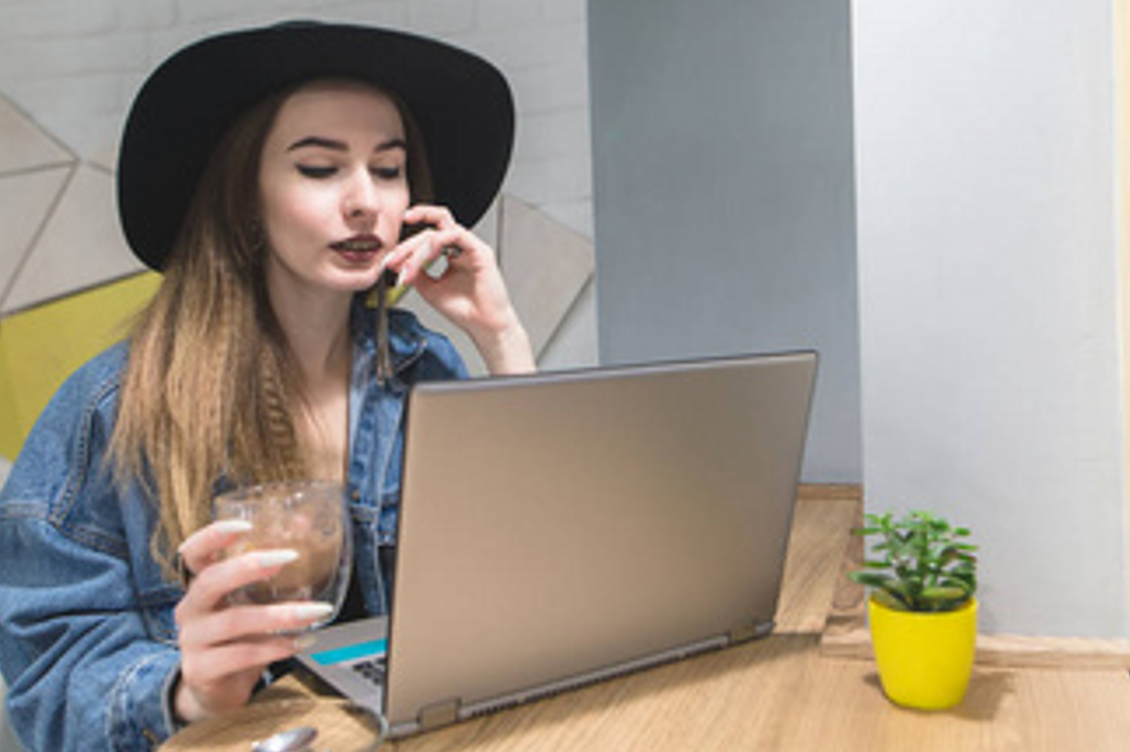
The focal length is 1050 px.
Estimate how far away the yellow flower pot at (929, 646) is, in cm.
86.1
